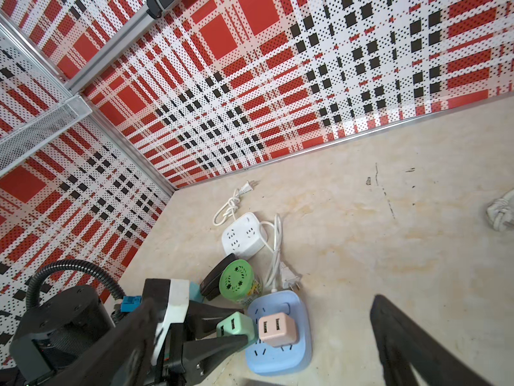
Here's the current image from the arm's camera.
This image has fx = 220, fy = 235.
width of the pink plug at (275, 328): 0.051 m
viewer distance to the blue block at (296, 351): 0.290 m
